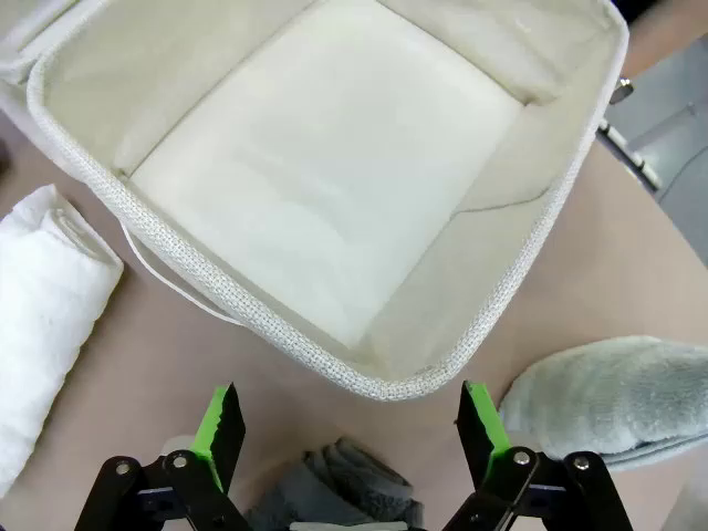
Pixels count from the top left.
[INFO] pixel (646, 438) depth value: 12.6 centimetres
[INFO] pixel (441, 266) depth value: 21.7 centimetres
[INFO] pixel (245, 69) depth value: 27.2 centimetres
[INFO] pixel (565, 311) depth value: 28.1 centimetres
